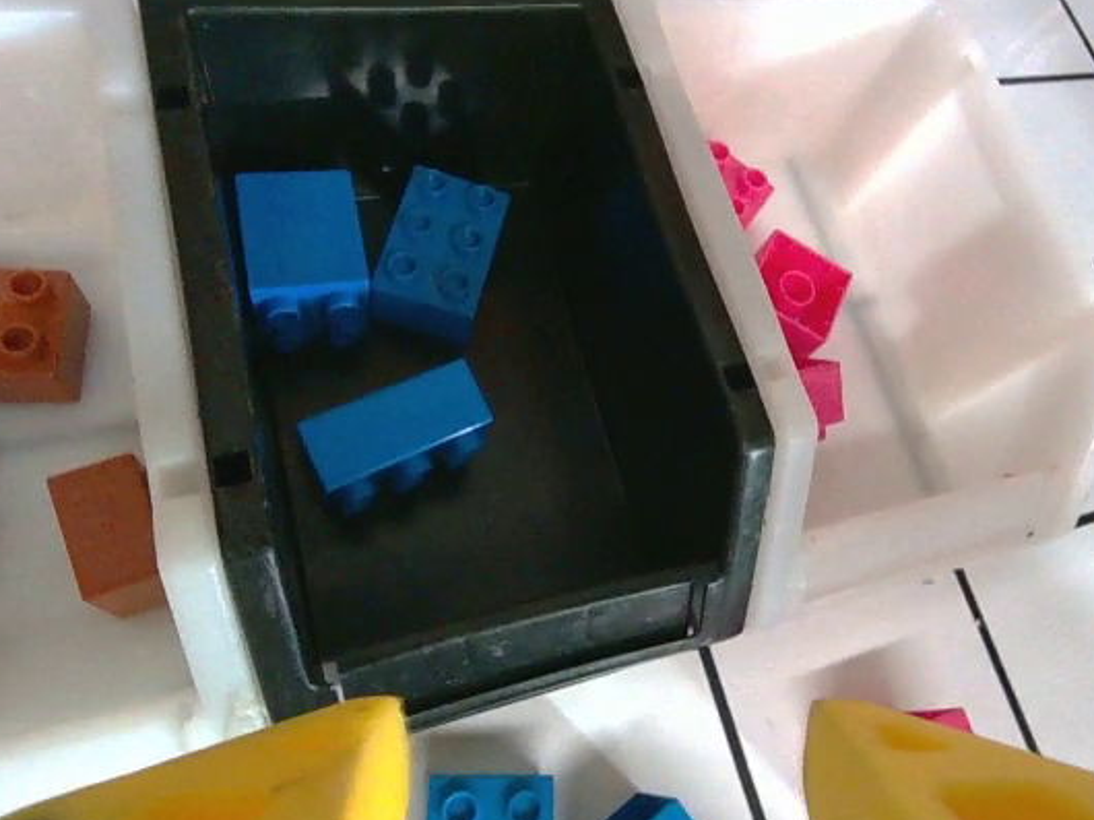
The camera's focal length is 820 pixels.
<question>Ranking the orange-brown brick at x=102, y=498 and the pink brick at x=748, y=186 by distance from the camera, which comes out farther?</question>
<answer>the pink brick</answer>
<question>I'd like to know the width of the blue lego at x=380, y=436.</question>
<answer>2.6 cm</answer>
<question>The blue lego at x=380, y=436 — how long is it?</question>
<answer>4.7 cm</answer>
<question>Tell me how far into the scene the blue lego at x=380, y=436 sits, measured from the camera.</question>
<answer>21.2 cm</answer>
